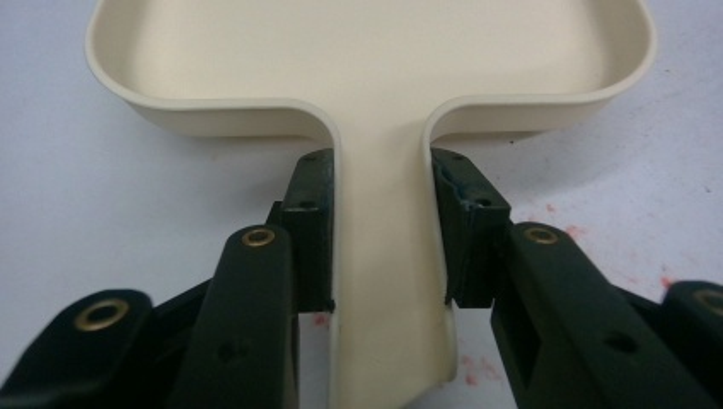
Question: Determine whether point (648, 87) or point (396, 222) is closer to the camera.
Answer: Should be point (396, 222).

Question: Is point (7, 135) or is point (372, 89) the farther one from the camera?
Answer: Point (7, 135), by depth.

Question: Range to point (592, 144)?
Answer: Close to 13.6 centimetres.

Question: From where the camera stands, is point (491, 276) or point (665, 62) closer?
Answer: I'd say point (491, 276).

